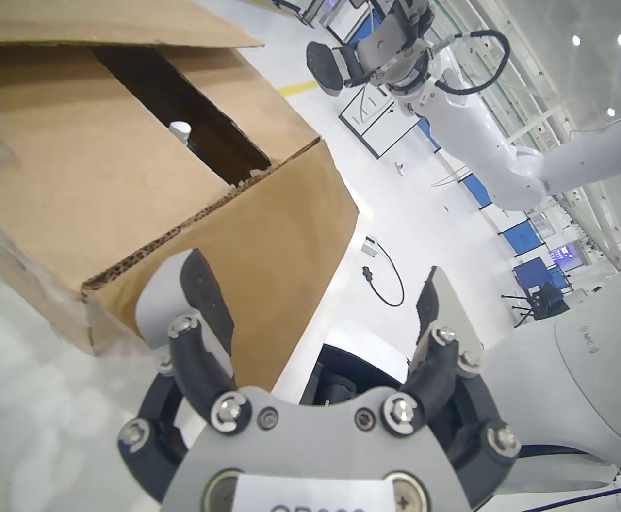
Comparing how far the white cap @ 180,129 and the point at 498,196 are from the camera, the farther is the point at 498,196.
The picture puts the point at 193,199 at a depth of 148 mm.
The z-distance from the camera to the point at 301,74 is 2707 mm.
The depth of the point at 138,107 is 151 mm.
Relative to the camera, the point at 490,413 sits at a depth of 67 mm.
